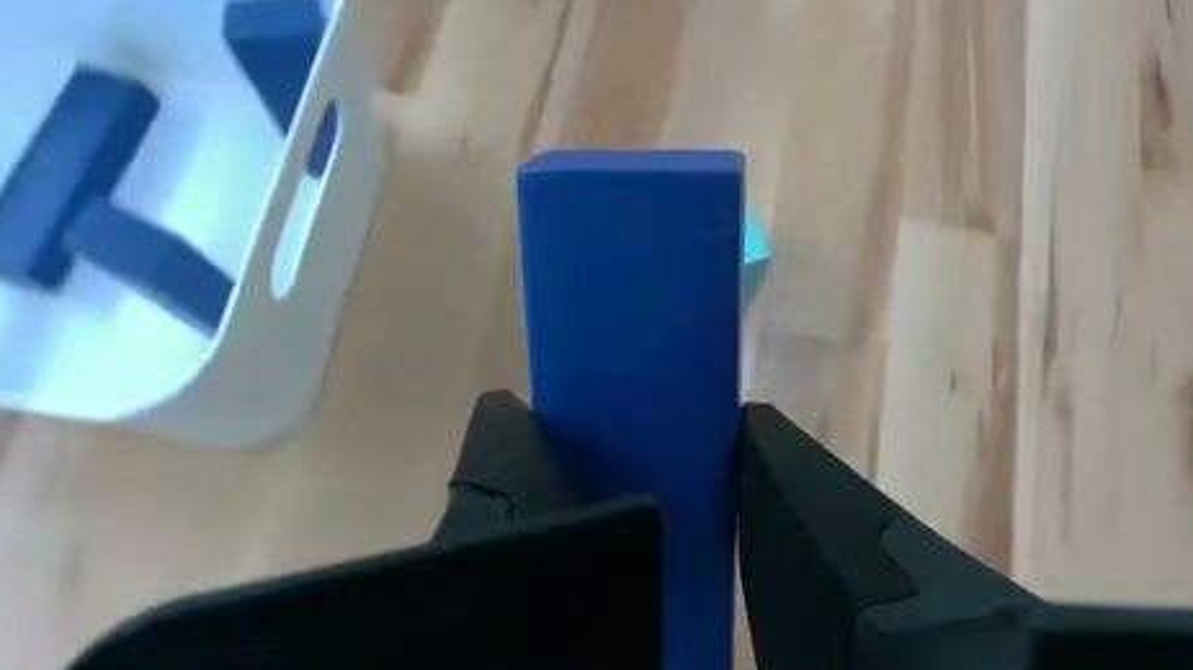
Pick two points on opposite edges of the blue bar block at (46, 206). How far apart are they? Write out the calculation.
Physical span: about 7.6 cm
Opposite edges: (5, 280), (119, 78)
Span in pixels = sqrt((119 - 5)^2 + (280 - 78)^2) = 232 px
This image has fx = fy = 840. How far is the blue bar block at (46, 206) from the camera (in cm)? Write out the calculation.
Depth = focal length * physical span / span in pixels = 840 * 7.6 / 232 = 27.5 cm
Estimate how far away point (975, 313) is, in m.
0.29
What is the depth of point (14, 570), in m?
0.24
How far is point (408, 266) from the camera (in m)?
0.28
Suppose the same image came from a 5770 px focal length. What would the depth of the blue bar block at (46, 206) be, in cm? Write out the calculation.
Depth = focal length * physical span / span in pixels = 5770 * 7.6 / 232 = 189.0 cm
